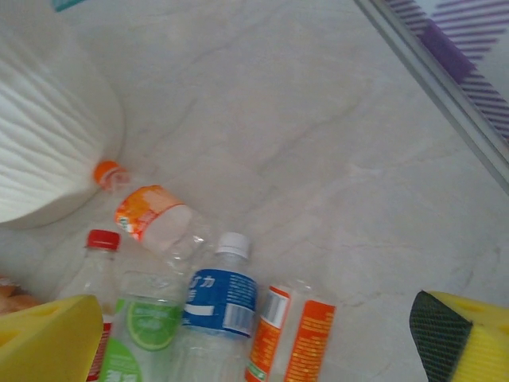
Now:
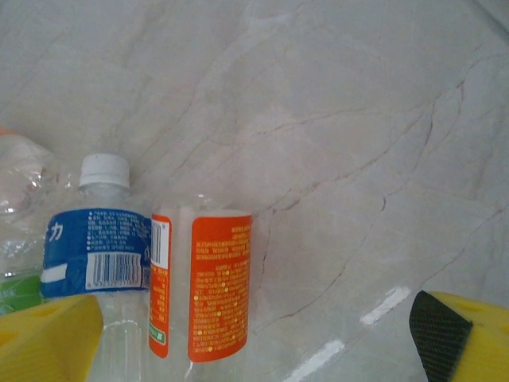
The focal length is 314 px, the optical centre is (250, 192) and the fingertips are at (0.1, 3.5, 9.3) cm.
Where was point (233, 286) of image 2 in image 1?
[318, 354]
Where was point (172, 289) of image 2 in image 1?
[280, 344]
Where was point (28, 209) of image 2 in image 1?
[185, 260]
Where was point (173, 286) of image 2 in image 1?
[281, 342]
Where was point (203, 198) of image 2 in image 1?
[304, 284]
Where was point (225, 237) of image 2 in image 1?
[321, 318]
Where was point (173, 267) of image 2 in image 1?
[284, 328]
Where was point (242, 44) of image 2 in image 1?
[344, 181]
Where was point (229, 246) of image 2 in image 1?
[322, 324]
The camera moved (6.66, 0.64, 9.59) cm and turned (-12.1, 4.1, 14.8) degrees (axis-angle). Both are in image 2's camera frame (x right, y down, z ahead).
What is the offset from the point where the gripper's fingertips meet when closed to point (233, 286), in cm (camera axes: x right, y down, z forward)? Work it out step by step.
Same point in image 1: (318, 354)
Lens distortion: small
With the camera's turn undone = (318, 354) rotated by (12.1, -4.1, -14.8) degrees = (318, 259)
Parallax in x = 318 - 233 = 85 px
Pixels from centre = 318 - 250 = 68 px
Depth = (focal length * move right - pixels from centre * move ahead) / parallax = (314 * 6.66 - 68 * 9.59) / 85 = (2091.24 - 652.12) / 85 = 1439.12 / 85 = 16.9 cm
Right of the camera = (x - centre x) * depth / focal length = (233 - 250) * 16.9 / 314 = -0.9 cm
Down from the camera = (y - centre y) * depth / focal length = (286 - 192) * 16.9 / 314 = 5.1 cm
Offset = (right, down, depth) - fingertips = (-0.9, 5.1, 16.9) - (0.1, 3.5, 9.3) = (-1.0, 1.6, 7.6) cm
Between the fingers? no
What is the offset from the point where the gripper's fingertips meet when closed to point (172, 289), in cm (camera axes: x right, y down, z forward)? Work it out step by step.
Same point in image 1: (280, 344)
Lens distortion: small
With the camera's turn undone = (280, 344) rotated by (12.1, -4.1, -14.8) degrees = (283, 260)
Parallax in x = 283 - 172 = 111 px
Pixels from centre = 283 - 250 = 33 px
Depth = (focal length * move right - pixels from centre * move ahead) / parallax = (314 * 6.66 - 33 * 9.59) / 111 = (2091.24 - 316.47) / 111 = 1774.77 / 111 = 16.0 cm
Right of the camera = (x - centre x) * depth / focal length = (172 - 250) * 16.0 / 314 = -4.0 cm
Down from the camera = (y - centre y) * depth / focal length = (289 - 192) * 16.0 / 314 = 4.9 cm
Offset = (right, down, depth) - fingertips = (-4.0, 4.9, 16.0) - (0.1, 3.5, 9.3) = (-4.1, 1.4, 6.7) cm
Between the fingers? no
